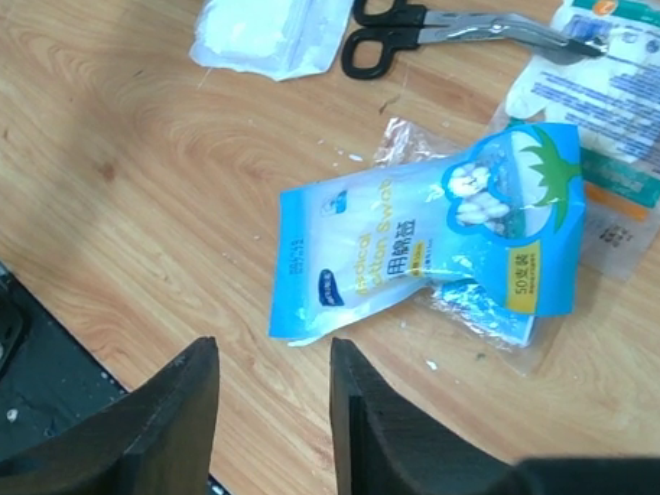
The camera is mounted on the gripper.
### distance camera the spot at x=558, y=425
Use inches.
The camera is 11.7 inches from the spot at x=558, y=425.

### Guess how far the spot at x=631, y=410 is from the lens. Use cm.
About 28.6 centimeters.

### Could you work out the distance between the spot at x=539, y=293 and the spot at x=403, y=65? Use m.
~0.157 meters

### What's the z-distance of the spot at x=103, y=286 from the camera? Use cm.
Somewhere near 43.8 centimeters.

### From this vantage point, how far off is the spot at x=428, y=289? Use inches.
Its depth is about 13.2 inches.

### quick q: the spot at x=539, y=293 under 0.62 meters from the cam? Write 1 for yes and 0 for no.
1

